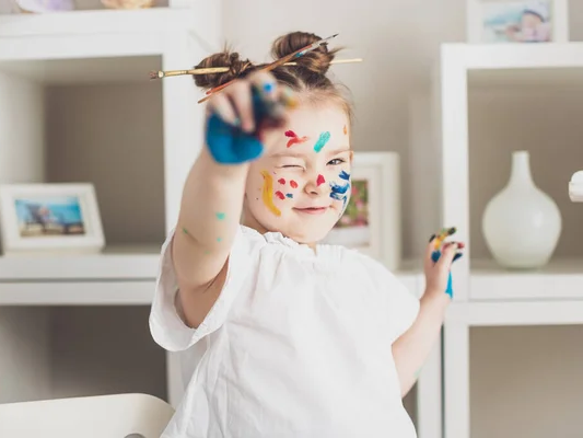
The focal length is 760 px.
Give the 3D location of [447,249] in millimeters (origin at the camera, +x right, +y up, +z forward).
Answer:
(256, -49, 1240)

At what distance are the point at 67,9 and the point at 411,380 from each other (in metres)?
0.88

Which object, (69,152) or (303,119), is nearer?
(303,119)

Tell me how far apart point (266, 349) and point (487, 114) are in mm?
1015

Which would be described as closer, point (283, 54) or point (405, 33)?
point (283, 54)

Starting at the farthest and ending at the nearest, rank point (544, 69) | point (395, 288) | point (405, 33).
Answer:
point (405, 33), point (544, 69), point (395, 288)

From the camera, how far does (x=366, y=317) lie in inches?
38.9

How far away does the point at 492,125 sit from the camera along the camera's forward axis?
1721 mm

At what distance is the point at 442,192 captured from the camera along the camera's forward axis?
1351mm

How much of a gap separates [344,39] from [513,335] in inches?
30.8

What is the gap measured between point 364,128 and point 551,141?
0.42 m

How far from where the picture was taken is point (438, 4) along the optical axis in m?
1.70

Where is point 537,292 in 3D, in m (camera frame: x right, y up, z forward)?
(0.43, -0.13, 1.33)

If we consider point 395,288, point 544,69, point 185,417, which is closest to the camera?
point 185,417

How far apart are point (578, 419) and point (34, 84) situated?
1.44m

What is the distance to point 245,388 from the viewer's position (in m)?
0.90

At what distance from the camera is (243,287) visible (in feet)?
3.06

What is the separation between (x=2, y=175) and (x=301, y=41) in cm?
77

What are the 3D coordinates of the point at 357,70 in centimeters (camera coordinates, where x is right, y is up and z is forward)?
(15, 34, 172)

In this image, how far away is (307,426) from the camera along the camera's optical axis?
2.94ft

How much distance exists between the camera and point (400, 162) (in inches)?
67.7

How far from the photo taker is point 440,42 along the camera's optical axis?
1702 mm
